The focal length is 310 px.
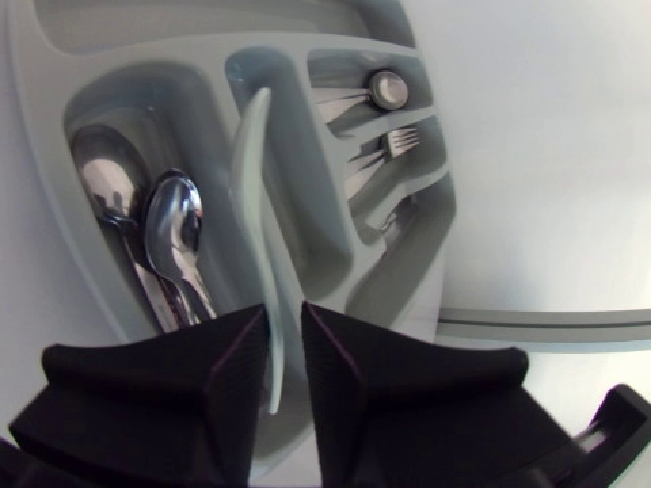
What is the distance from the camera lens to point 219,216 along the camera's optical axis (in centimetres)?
12.4

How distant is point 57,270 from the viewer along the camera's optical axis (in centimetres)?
8.5

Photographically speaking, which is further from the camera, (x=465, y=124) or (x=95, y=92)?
(x=465, y=124)

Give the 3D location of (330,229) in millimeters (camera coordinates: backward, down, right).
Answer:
(-166, -8, 3)

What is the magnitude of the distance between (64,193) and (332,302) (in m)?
0.131

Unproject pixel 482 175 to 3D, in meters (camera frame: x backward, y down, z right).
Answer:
(-0.567, -0.135, 0.326)

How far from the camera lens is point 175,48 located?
0.283ft

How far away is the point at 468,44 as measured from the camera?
0.436m

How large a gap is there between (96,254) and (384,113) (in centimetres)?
29.3

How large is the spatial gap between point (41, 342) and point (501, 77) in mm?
665

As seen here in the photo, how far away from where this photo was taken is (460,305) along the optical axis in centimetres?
76.2

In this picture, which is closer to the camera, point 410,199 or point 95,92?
point 95,92

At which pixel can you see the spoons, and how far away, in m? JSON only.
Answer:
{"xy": [170, 222], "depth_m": 0.107}

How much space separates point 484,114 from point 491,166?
0.105 metres

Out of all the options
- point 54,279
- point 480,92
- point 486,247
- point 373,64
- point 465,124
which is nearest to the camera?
point 54,279

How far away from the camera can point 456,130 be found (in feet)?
1.791

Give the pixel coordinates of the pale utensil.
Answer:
[251, 197]

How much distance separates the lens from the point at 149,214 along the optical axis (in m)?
0.103

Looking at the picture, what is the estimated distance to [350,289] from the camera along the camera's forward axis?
0.171 m
